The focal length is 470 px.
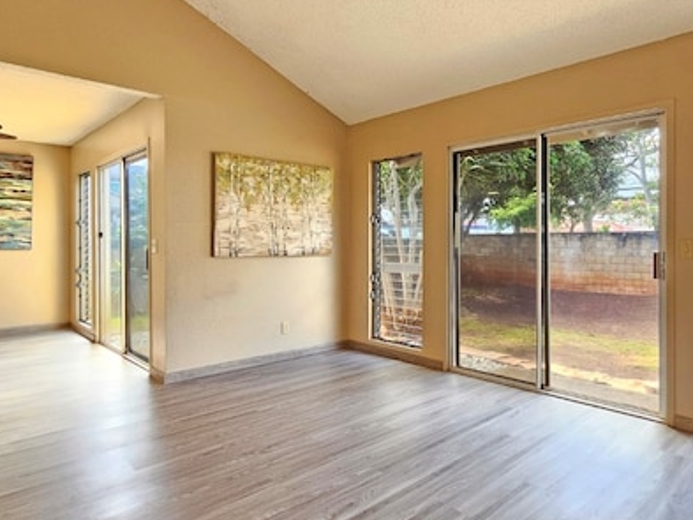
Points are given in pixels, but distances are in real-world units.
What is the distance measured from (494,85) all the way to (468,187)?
939 millimetres

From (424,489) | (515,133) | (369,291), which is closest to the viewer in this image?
(424,489)

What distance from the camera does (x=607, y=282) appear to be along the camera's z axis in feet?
10.6

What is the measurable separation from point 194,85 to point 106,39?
2.32 feet

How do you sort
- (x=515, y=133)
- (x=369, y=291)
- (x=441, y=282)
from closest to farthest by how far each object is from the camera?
(x=515, y=133) < (x=441, y=282) < (x=369, y=291)

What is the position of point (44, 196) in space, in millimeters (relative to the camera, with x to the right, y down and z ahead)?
(-4005, -895, 7228)

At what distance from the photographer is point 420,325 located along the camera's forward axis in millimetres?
4741

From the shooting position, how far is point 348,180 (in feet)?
18.0

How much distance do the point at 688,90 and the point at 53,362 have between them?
6.13 metres

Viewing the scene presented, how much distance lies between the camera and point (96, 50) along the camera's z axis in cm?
393

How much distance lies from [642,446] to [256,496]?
2.15 meters

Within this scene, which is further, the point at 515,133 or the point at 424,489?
the point at 515,133

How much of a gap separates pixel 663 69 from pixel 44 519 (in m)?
4.16

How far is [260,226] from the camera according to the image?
15.9 ft

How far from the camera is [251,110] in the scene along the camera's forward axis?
4778 mm

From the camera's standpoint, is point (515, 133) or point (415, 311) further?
point (415, 311)

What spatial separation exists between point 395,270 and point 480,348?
1289 millimetres

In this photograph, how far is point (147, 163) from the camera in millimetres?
4851

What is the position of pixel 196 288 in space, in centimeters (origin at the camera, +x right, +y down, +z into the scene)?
(-129, 24, 455)

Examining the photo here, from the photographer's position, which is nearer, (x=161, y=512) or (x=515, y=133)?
(x=161, y=512)

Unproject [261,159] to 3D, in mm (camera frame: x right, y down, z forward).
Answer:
(-793, -1010, 4840)

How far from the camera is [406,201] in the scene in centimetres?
489

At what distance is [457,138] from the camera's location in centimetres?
423
